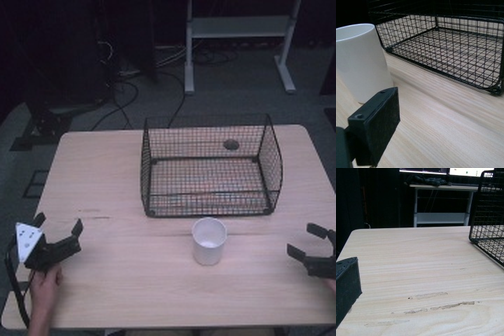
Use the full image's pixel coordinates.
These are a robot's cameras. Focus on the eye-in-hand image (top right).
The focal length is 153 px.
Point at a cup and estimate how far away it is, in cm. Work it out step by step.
Location: (355, 59)
Edge pixels: (338, 70), (380, 46)
Size in pixels = sqrt((380 - 338)^2 + (70 - 46)^2) = 48 px
True size ≈ 6.2 cm
Depth = focal length * true size / size in pixels = 153 * 6.2 / 48 = 19.8 cm
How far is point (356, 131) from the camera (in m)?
0.06
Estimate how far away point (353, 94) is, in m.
0.23
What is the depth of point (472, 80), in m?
0.26
